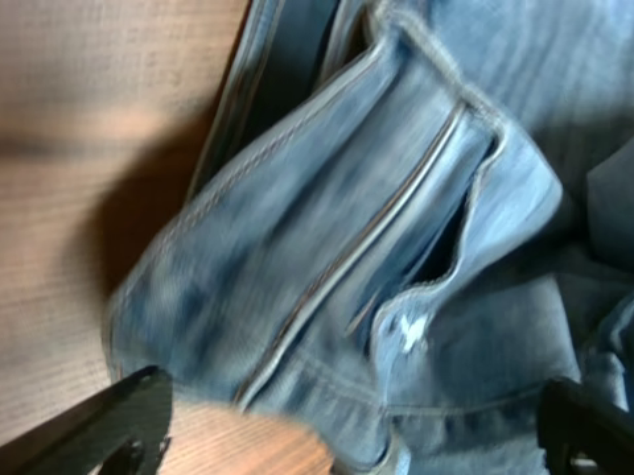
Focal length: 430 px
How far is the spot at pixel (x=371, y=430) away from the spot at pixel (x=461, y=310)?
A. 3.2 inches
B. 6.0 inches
A
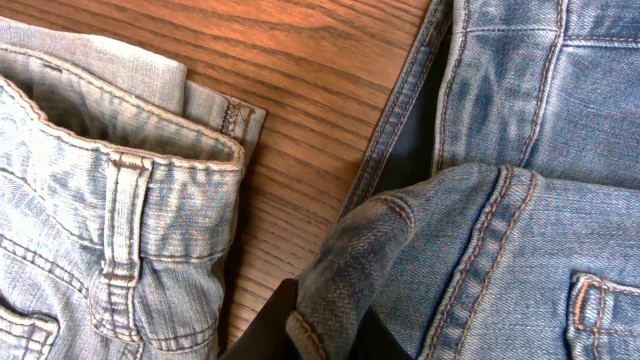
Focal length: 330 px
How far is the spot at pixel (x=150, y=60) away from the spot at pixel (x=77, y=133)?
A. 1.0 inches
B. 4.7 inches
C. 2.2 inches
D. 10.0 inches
C
